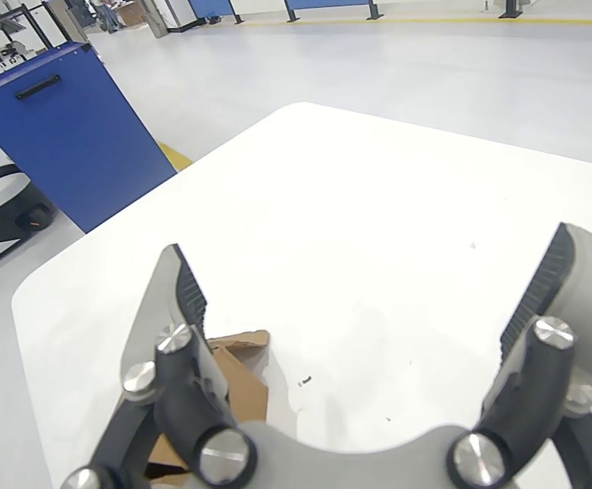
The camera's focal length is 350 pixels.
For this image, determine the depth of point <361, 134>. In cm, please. 55.5
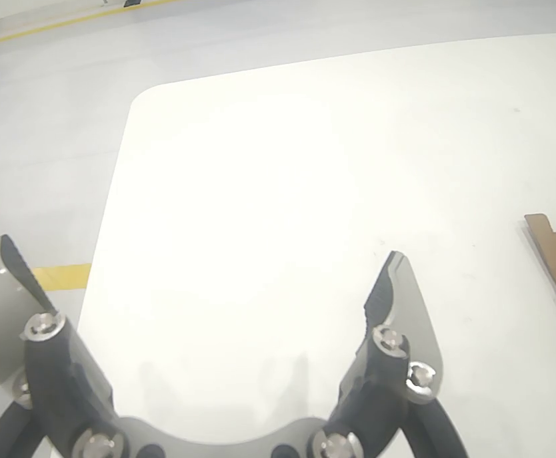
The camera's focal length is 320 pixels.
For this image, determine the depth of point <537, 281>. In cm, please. 30.2
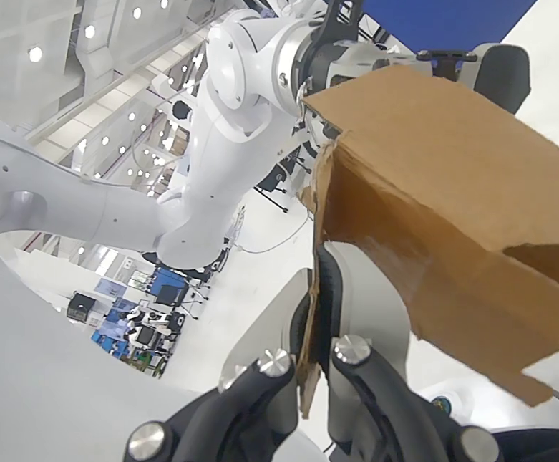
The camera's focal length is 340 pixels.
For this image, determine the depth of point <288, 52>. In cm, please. 29.2
